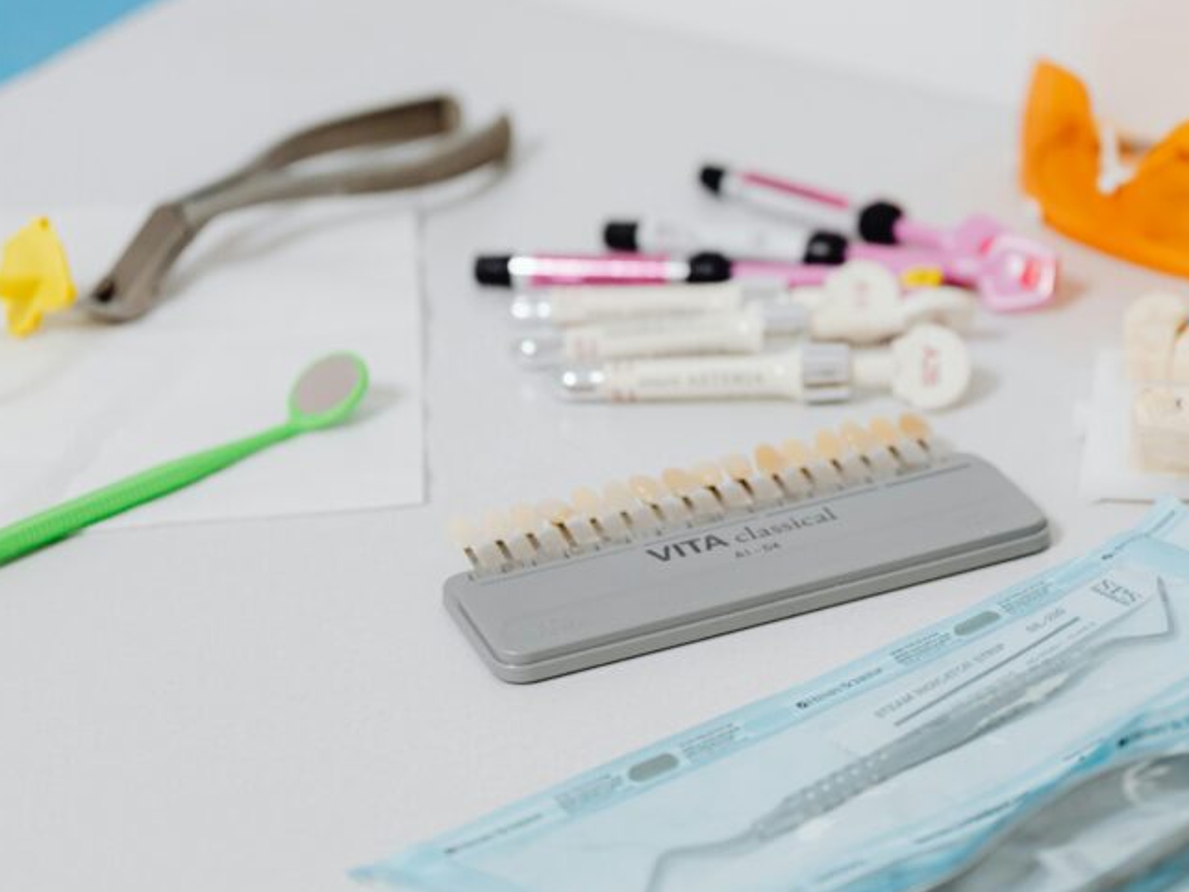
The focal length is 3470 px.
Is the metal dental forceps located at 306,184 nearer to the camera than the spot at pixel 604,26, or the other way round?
the metal dental forceps located at 306,184
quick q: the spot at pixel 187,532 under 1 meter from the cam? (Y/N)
Y
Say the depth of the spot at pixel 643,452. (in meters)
0.856 meters
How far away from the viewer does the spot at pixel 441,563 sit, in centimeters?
81.1 centimeters
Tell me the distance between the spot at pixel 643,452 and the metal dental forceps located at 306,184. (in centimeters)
18.2 centimeters
